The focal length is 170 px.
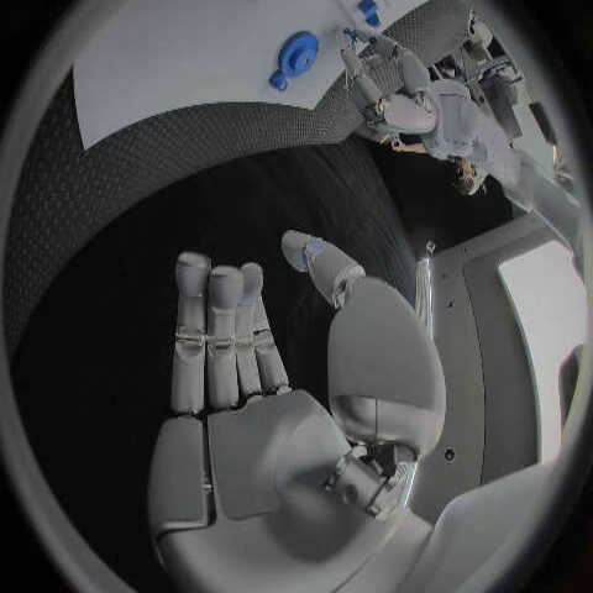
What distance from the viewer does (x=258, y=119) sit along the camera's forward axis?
8.58 inches

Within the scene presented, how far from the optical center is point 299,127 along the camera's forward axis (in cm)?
32.3

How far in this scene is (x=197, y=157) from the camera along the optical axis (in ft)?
0.642

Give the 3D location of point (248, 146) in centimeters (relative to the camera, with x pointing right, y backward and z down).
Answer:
(-8.6, -26.9, -23.6)

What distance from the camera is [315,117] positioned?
0.319m

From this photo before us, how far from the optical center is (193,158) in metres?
0.192

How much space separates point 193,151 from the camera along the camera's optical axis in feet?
0.589

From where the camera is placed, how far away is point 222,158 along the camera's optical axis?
0.247 meters

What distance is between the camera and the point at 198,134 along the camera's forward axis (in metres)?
0.160

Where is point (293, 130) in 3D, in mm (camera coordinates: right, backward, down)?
(2, -316, -313)

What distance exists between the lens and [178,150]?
0.157 meters
